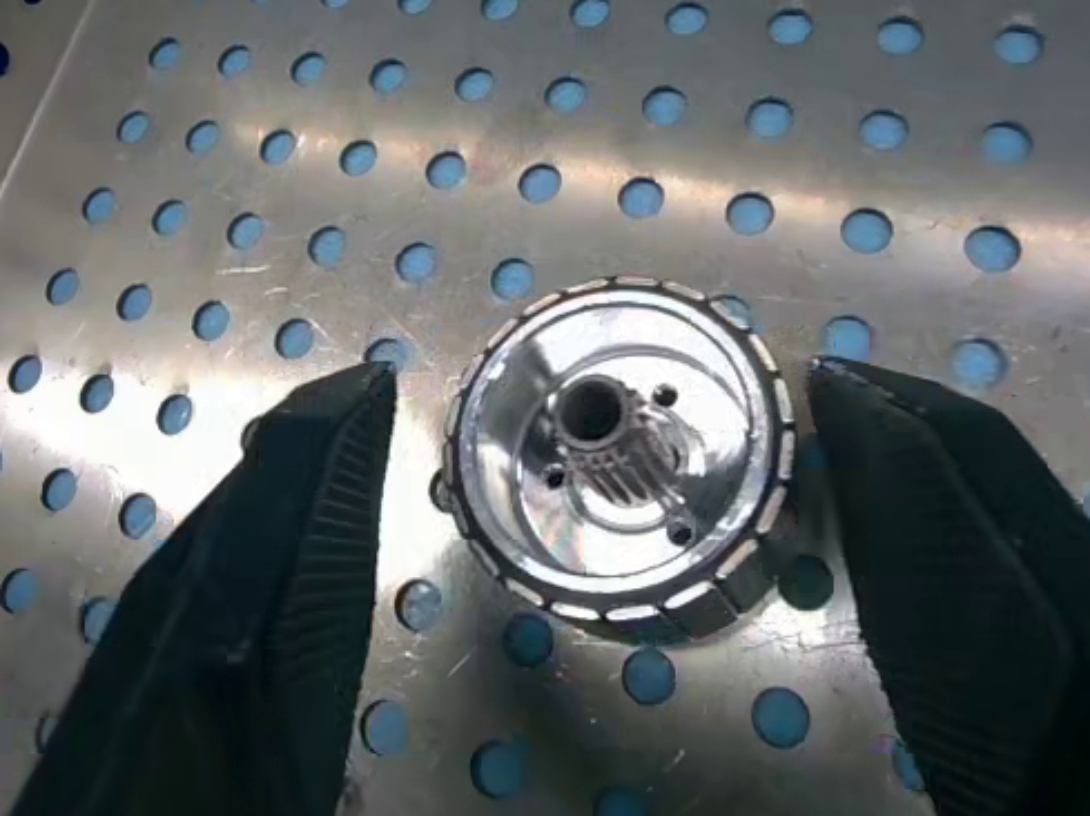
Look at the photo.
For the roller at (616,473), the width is 3.8 cm.
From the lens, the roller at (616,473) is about 9.9 cm away.
